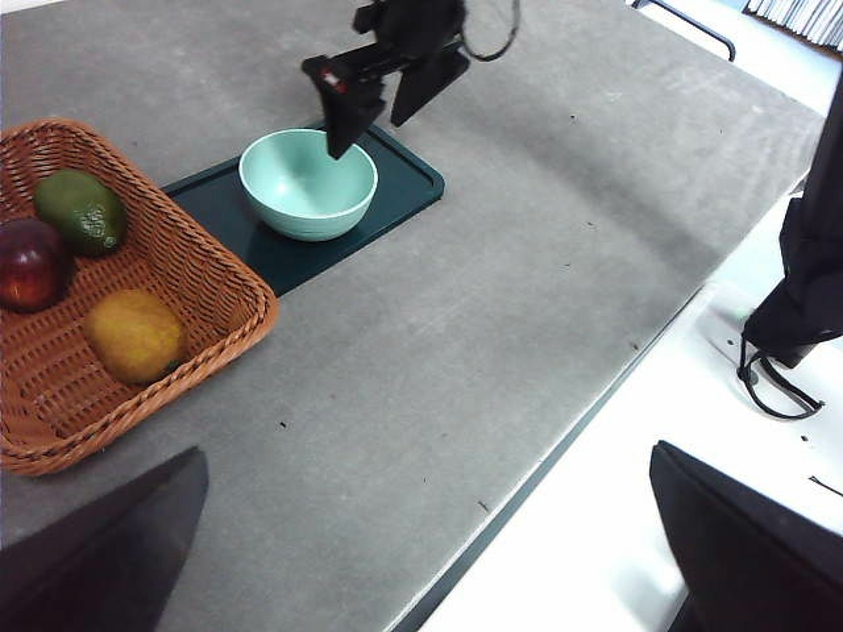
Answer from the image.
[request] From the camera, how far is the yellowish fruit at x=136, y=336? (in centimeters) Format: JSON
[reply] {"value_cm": 40.5}
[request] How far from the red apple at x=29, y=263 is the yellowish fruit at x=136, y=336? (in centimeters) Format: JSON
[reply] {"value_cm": 9.7}
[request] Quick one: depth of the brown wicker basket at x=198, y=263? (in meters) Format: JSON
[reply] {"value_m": 0.460}
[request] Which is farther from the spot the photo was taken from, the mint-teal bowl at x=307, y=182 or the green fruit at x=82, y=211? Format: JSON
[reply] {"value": "mint-teal bowl"}
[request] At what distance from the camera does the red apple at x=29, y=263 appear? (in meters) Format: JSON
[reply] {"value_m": 0.420}
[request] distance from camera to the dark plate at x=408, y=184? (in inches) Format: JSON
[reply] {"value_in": 24.7}
